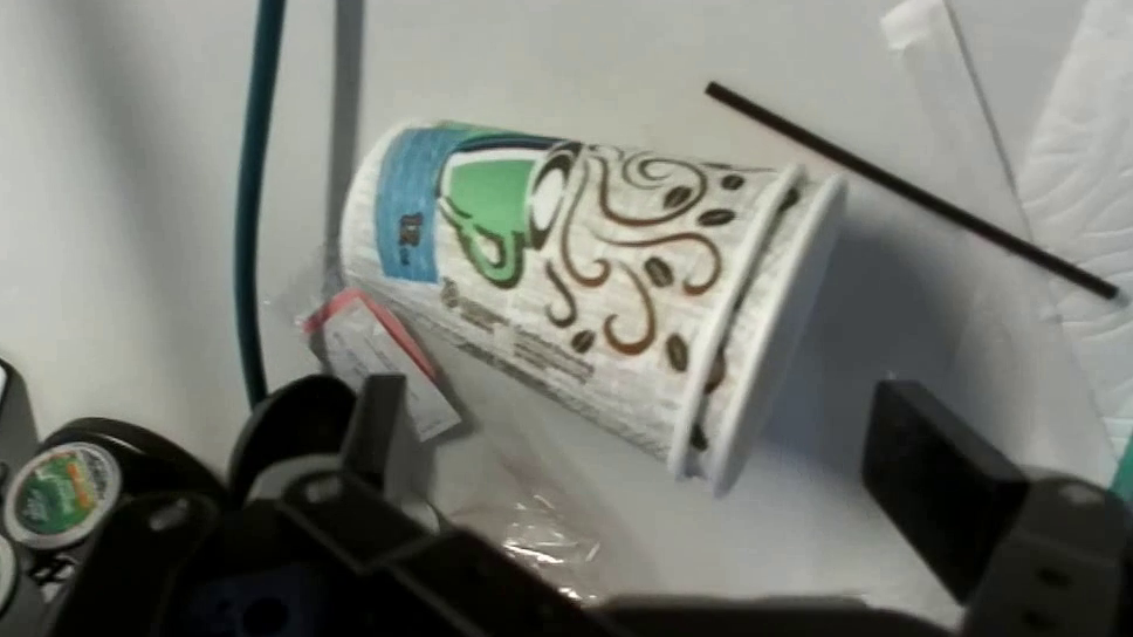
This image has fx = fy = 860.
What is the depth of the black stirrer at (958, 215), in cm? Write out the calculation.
True size: about 12.1 cm
Opposite edges: (705, 87), (1118, 297)
Apparent size = sqrt((1118 - 705)^2 + (297 - 87)^2) = 463 px
Distance = focal length * true size / apparent size = 860 * 12.1 / 463 = 22.5 cm
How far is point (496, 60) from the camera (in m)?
0.267
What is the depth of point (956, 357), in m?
0.250
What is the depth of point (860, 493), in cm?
28.4
